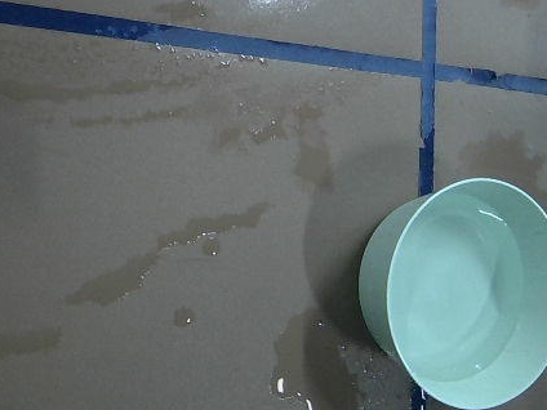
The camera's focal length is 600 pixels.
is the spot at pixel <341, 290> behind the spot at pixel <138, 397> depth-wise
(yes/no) yes
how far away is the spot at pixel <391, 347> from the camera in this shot 12.2 inches
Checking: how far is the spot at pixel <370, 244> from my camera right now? 13.2 inches
